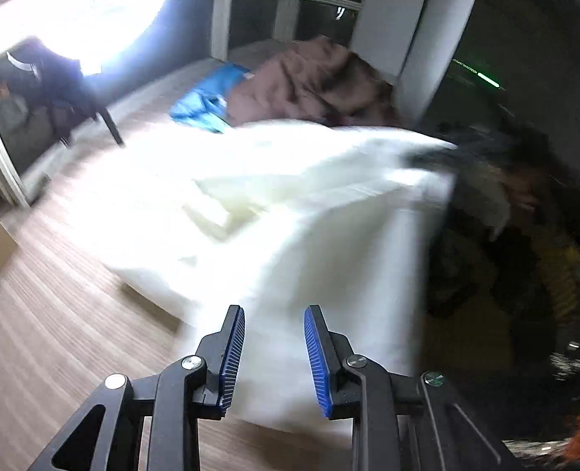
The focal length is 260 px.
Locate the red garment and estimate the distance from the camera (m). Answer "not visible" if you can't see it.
not visible

Check whether the distance from the camera to the spot at x=290, y=438 exceeds 0.4 m. (Y/N)
N

Please tell me whether the brown garment or the spot at x=418, y=407 is farther from the camera. Answer "not visible" if you can't see it.
The brown garment

